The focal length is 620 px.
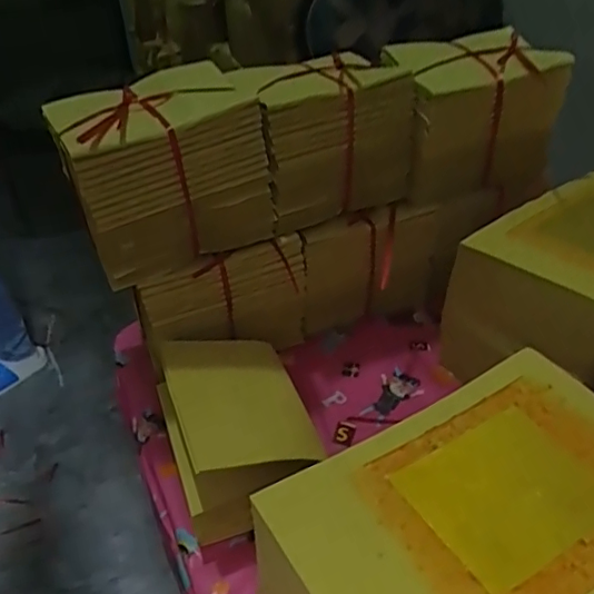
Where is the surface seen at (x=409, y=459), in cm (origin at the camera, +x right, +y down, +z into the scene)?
(7.0, 10.1, 38.6)

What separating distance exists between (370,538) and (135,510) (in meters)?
1.147

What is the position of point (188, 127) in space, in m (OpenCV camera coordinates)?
(-0.085, -0.133, 0.491)

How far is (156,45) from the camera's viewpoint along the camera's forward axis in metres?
1.697

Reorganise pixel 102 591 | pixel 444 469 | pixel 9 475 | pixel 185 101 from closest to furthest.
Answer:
1. pixel 444 469
2. pixel 185 101
3. pixel 102 591
4. pixel 9 475

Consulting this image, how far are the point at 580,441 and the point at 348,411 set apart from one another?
0.258 meters

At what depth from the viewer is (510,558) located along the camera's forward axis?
0.330 m

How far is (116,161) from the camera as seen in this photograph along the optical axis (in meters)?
0.474

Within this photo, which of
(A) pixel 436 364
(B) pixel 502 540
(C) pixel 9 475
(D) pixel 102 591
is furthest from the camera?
(C) pixel 9 475

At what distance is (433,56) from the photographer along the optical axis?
60.7 cm

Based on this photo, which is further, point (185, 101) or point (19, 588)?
point (19, 588)

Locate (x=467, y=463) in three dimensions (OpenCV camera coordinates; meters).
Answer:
(0.105, 0.102, 0.382)

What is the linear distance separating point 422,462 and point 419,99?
0.361 meters

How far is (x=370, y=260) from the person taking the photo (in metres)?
0.648

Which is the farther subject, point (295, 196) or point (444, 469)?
point (295, 196)

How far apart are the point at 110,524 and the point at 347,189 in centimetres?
104.9

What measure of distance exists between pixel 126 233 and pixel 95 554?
101.8cm

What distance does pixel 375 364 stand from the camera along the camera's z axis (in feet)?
2.128

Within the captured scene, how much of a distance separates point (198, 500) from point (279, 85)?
356 millimetres

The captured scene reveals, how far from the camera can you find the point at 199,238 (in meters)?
0.553

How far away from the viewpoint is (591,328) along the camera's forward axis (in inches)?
19.58

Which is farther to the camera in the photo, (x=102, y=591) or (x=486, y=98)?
(x=102, y=591)

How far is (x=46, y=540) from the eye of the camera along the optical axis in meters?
1.332
